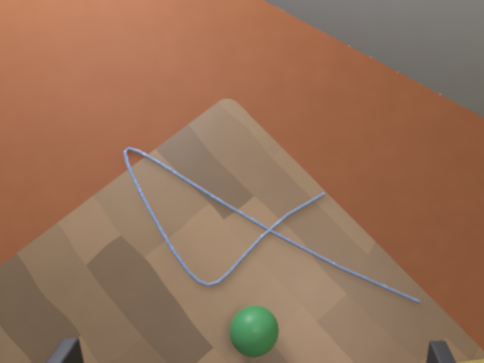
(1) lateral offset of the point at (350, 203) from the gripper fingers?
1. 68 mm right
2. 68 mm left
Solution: 1
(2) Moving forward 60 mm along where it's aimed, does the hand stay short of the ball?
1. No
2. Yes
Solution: 2
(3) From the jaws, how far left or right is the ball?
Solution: 17 mm left
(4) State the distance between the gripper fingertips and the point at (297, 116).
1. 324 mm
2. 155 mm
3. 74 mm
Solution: 1
